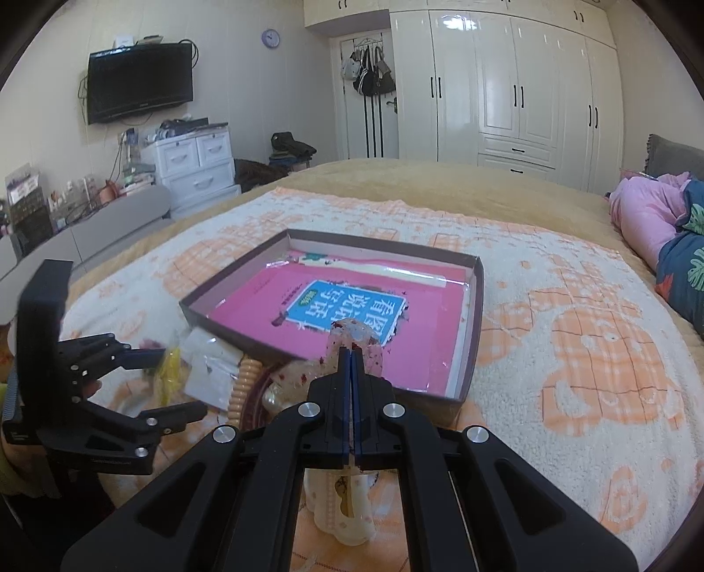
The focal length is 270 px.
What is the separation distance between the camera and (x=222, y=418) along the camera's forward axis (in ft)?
0.610

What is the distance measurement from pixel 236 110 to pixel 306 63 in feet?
4.005

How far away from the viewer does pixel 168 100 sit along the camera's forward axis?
1.099 metres

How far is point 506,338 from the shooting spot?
241mm

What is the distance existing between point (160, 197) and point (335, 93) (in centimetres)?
273.1

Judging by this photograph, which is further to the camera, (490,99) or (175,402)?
(490,99)

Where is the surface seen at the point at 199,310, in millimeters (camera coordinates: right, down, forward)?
(-181, 26, 291)

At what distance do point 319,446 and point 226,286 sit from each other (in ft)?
1.011

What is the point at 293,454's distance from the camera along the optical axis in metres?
0.060

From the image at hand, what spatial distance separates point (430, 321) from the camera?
27.8 centimetres

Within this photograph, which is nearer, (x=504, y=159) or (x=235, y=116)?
(x=235, y=116)

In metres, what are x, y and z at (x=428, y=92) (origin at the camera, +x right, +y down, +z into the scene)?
(0.746, -1.854, 1.970)

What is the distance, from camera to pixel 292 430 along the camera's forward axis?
6.8cm

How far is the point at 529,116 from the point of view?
1.645 m

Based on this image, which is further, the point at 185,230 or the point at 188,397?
the point at 185,230

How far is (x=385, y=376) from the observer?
0.726 ft

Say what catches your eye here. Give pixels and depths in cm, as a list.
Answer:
- box (478,308): 24.5 cm
- sheer beige bow hair clip (352,330): 15.0 cm
- yellow bag (170,374): 18.2 cm

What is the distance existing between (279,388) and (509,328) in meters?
0.234
